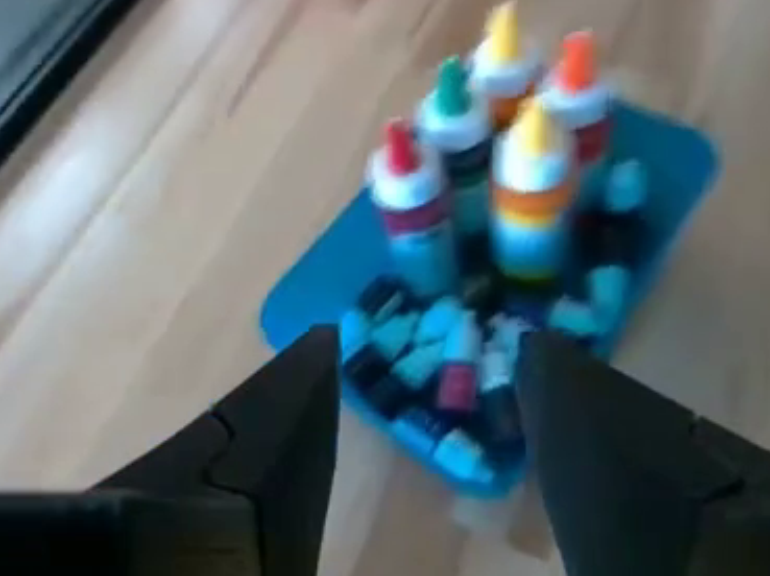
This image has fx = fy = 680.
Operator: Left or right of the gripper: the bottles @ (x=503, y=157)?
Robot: right
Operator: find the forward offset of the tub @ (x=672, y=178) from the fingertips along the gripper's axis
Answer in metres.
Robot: 0.206
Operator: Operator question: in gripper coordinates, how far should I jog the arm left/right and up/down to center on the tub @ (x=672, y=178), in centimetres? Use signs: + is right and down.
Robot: [12.4, 2.1]
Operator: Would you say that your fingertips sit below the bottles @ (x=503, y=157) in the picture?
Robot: yes
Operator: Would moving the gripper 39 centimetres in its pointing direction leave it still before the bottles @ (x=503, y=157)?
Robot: no
